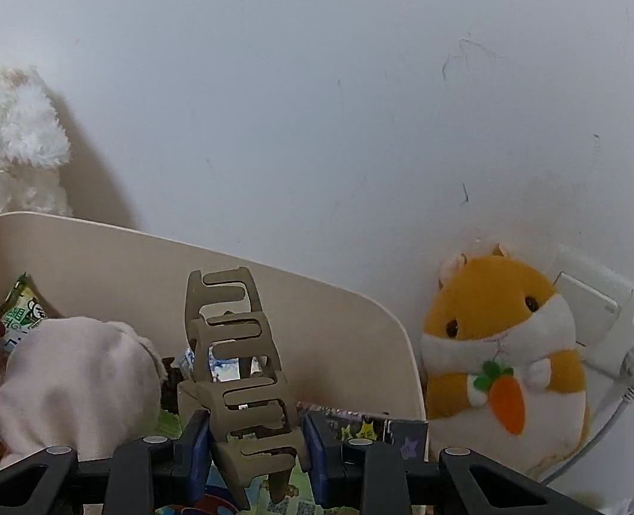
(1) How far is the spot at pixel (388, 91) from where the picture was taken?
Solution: 292 millimeters
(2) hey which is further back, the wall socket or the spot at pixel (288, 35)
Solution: The wall socket
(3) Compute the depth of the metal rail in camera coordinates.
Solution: I don't see any metal rail in this image.
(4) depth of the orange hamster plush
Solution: 269 millimeters
